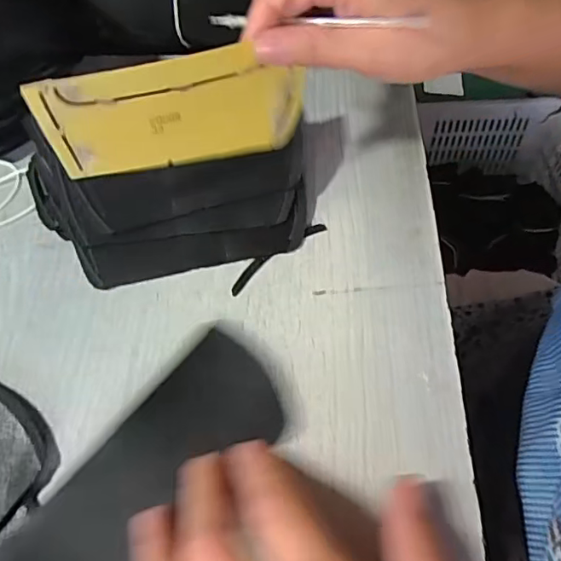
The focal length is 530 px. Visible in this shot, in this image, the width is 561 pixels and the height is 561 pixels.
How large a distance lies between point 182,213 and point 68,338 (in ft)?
0.312

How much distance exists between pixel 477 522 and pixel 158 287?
20.2 centimetres

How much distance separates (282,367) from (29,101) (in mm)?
187

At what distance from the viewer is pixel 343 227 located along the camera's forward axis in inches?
13.11

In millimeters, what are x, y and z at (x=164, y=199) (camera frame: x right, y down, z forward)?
(-71, -53, 325)

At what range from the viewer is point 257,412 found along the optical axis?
0.930ft

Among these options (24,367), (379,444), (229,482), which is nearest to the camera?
(229,482)

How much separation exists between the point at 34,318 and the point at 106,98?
13.5 centimetres

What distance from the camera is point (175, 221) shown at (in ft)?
1.073

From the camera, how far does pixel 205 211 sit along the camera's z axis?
32.8 cm

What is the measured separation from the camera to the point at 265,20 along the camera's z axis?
26.4cm

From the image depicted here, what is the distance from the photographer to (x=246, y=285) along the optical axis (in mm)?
319

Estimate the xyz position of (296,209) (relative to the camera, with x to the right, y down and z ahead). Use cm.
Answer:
(1.0, -4.8, 33.3)

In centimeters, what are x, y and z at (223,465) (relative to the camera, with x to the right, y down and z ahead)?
(-2.5, 8.0, 25.7)

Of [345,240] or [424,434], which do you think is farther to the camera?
[345,240]

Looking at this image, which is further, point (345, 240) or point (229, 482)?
point (345, 240)

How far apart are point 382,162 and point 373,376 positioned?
0.147 m

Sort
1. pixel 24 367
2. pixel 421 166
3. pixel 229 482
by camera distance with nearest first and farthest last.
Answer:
pixel 229 482 → pixel 24 367 → pixel 421 166

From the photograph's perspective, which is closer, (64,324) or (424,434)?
(424,434)

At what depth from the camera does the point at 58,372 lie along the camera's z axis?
30.1 centimetres

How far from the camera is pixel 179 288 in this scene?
320 mm

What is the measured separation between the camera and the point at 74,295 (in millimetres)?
321

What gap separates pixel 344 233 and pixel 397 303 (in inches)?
2.19
